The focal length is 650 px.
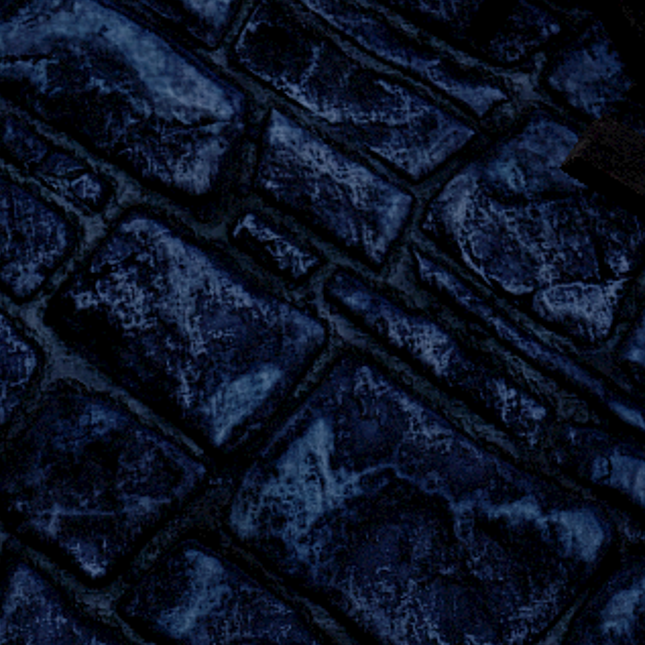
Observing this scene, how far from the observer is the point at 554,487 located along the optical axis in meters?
2.43

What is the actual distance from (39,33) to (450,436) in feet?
7.12

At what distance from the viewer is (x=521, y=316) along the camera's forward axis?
2471mm

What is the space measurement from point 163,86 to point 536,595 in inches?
88.9

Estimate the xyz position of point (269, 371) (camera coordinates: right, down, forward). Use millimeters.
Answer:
(-204, 175, 2360)

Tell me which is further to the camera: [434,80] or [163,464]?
[434,80]

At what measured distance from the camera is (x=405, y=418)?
240 cm

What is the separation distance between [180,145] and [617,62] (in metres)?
1.65

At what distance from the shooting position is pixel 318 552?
2.33m

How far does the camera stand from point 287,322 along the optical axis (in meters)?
2.38

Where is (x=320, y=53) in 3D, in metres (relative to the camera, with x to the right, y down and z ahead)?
(-0.02, -1.02, 2.48)

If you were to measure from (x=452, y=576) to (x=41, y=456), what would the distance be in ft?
4.94

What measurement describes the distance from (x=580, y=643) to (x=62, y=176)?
8.08 ft

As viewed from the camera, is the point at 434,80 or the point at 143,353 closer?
the point at 143,353

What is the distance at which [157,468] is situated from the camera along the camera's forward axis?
7.51 feet

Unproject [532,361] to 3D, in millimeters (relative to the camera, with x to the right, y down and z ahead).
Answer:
(718, 133, 2463)

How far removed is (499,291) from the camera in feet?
8.11

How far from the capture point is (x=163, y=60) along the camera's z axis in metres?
2.41

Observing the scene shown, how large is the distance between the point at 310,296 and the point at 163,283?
0.54 meters

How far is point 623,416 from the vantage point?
2478mm
